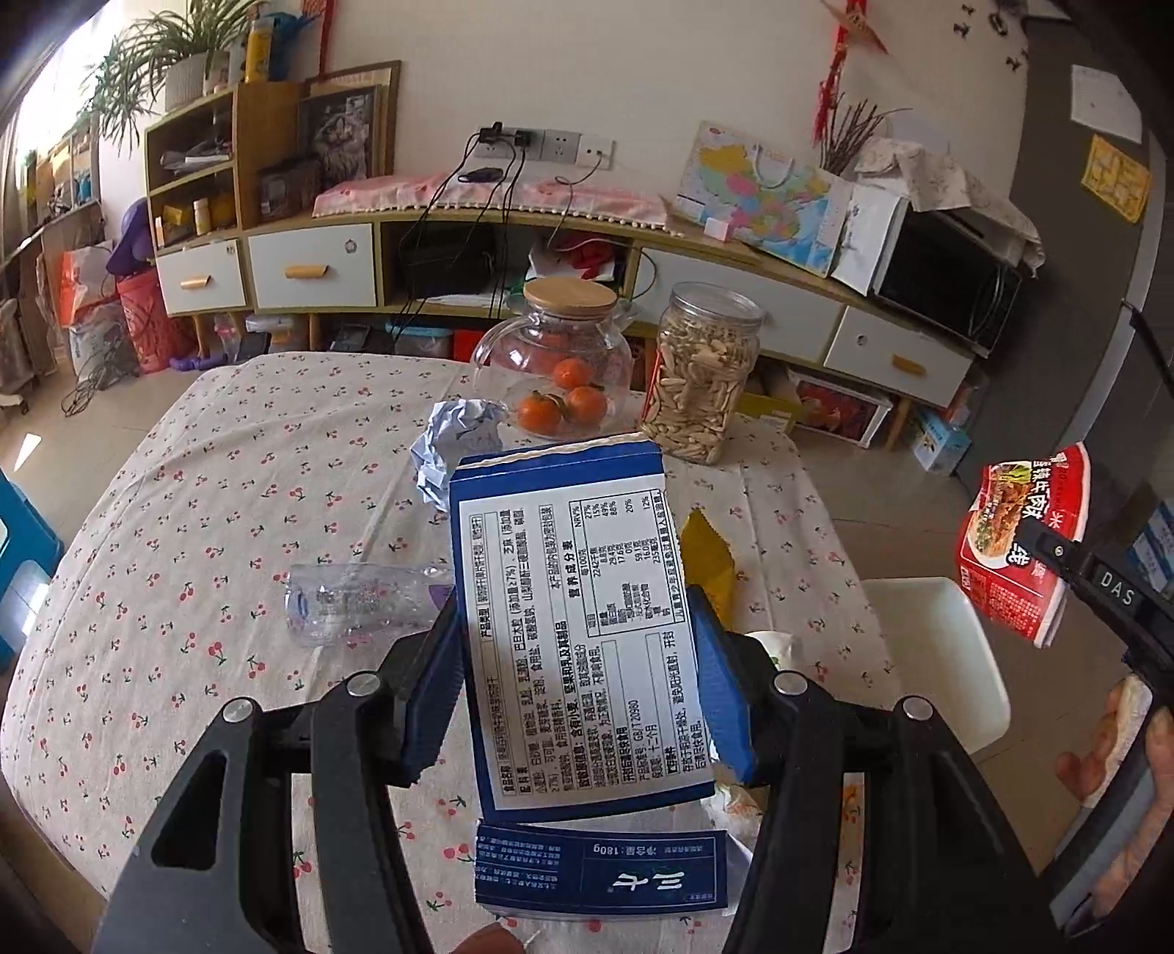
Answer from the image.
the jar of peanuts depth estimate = 35.5 cm
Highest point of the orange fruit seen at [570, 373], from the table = 6.9 cm
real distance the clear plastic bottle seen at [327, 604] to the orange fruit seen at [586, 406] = 28.0 cm
